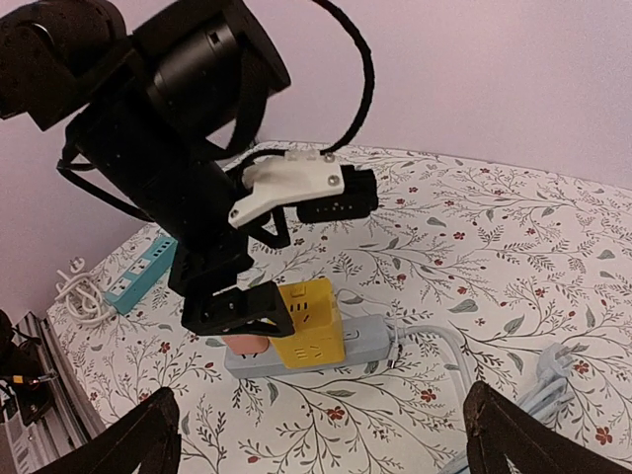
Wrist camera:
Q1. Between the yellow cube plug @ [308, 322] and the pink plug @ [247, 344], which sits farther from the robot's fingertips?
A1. The pink plug

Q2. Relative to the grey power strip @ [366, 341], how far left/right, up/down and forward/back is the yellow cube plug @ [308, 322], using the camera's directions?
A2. 5.6 cm to the left / 3.0 cm up / 3.9 cm back

